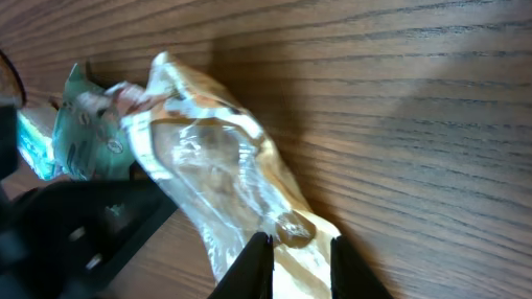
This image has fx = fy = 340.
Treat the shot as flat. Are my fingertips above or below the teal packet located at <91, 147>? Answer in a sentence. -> The fingertips appear below the teal packet located at <91, 147> in the shot.
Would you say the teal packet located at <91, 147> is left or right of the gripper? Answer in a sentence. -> Compared with the jaws, the teal packet located at <91, 147> is off to the left.
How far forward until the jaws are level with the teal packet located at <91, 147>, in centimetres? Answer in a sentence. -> Looking down the gripper's axis, the fingertips are behind the teal packet located at <91, 147> by 14.7 cm.
